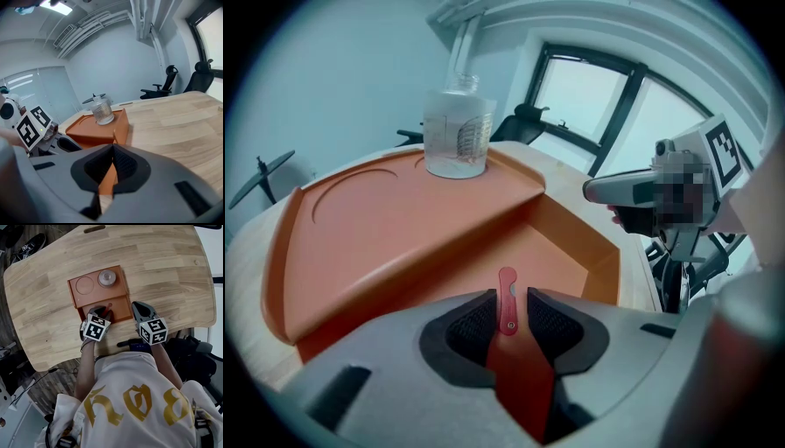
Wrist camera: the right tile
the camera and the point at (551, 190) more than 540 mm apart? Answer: No.
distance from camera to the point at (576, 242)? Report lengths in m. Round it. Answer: 0.15 m.
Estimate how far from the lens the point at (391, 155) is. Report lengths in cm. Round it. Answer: 11 cm.
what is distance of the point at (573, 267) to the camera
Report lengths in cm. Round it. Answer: 16 cm.
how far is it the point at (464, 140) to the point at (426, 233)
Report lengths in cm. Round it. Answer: 8 cm.
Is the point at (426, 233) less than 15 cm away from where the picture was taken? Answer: Yes.
